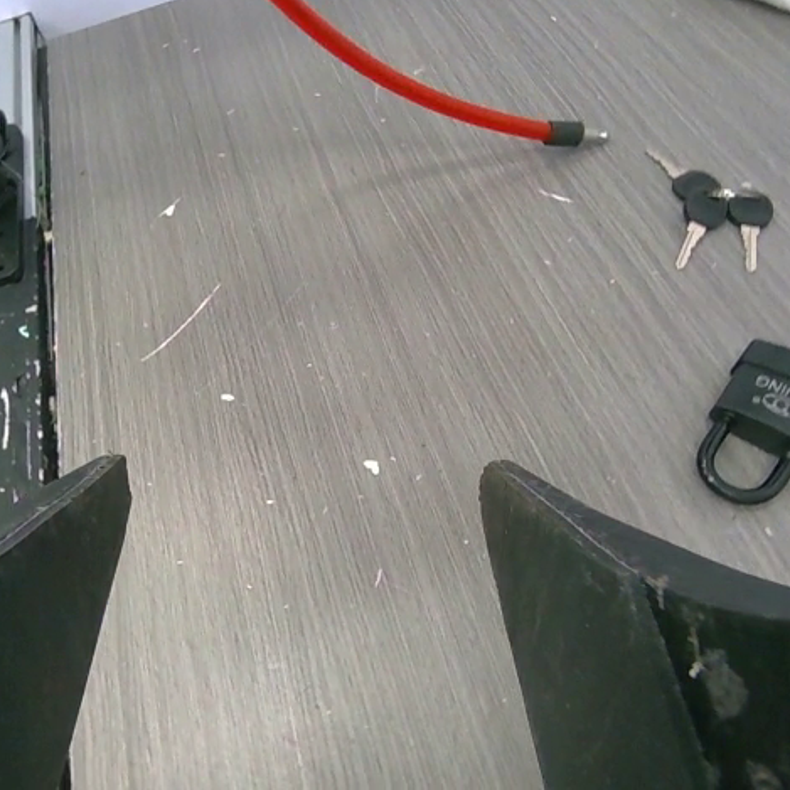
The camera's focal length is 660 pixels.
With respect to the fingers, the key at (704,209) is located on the right.
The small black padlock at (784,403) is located 307 mm from the end effector's fingertips.
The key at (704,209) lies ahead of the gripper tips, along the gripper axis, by 284 mm.
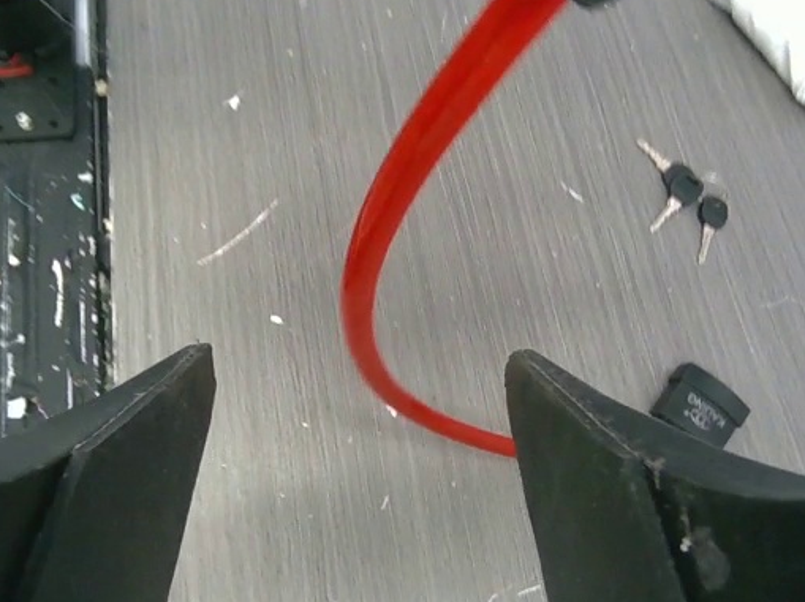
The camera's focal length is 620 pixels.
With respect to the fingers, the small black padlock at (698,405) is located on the right.
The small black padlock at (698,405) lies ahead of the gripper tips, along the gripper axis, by 141 mm.
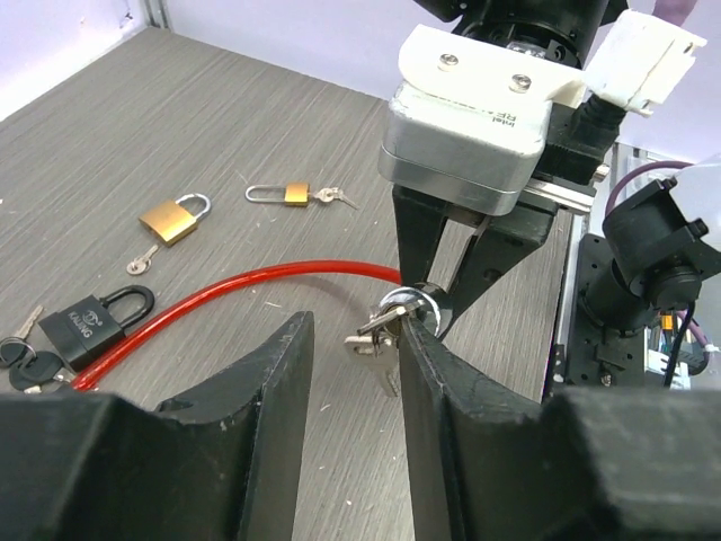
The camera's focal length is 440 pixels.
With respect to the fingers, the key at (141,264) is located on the left.
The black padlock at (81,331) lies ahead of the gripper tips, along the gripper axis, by 114 mm.
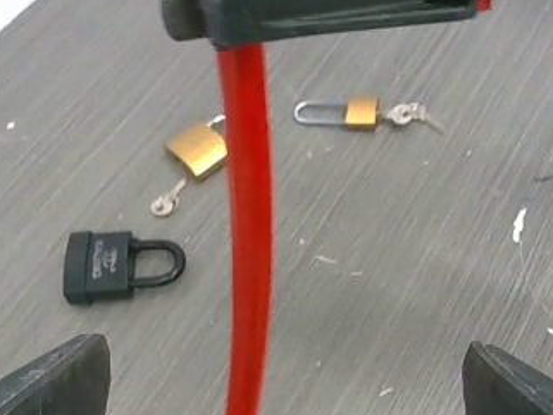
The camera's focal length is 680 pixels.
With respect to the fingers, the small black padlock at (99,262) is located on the left.
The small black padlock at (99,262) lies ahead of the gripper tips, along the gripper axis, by 245 mm.
